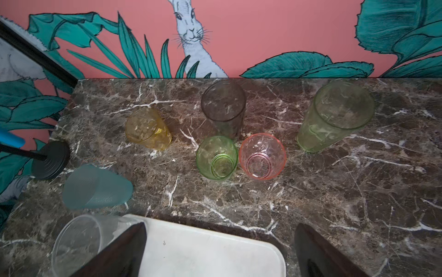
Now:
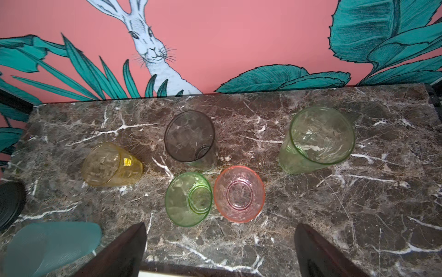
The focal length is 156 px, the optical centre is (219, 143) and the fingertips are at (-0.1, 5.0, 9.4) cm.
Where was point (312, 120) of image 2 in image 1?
[336, 95]
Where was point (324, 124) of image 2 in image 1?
[347, 98]
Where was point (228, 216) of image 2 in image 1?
[247, 183]
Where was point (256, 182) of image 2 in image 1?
[276, 154]
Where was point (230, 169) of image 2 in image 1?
[255, 137]
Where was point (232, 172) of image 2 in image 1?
[257, 140]
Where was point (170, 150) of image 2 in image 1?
[207, 112]
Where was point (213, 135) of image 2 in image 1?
[243, 104]
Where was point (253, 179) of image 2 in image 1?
[275, 149]
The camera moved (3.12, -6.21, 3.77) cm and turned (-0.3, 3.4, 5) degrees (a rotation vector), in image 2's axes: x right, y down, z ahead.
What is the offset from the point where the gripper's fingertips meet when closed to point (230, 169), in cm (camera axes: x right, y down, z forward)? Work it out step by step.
In image 1: (255, 137)
Lens distortion: small
Corrected for the turn = (255, 137) rotated by (0.3, -3.4, -5) degrees = (245, 134)
Shift in y = 134 - 169 = -35 px
Pixels from centre = 134 - 143 = -9 px
Depth = (focal length × move down - pixels from centre × move ahead) / shift = (156 × (-6.21) - (-9) × 3.77) / (-35) = (-968.76 - (-33.93)) / (-35) = -934.83 / (-35) = 26.7 cm
Right of the camera ≈ 1.9 cm
Down from the camera ≈ 4.2 cm
From the fingertips = (right, down, depth) - fingertips = (1.9, 4.2, 26.7) - (-0.1, 5.0, 9.4) = (2.0, -0.8, 17.3) cm
Between the fingers? no
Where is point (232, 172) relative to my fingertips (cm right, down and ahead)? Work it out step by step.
In image 1: (257, 140)
Lens distortion: small
Corrected for the turn = (257, 140) rotated by (0.3, -3.4, -5) degrees = (247, 136)
Shift in y = 136 - 172 = -36 px
Pixels from centre = 136 - 143 = -7 px
Depth = (focal length × move down - pixels from centre × move ahead) / shift = (156 × (-6.21) - (-7) × 3.77) / (-36) = (-968.76 - (-26.39)) / (-36) = -942.37 / (-36) = 26.2 cm
Right of the camera ≈ 2.3 cm
Down from the camera ≈ 4.6 cm
From the fingertips = (right, down, depth) - fingertips = (2.3, 4.6, 26.2) - (-0.1, 5.0, 9.4) = (2.4, -0.4, 16.8) cm
Between the fingers? no
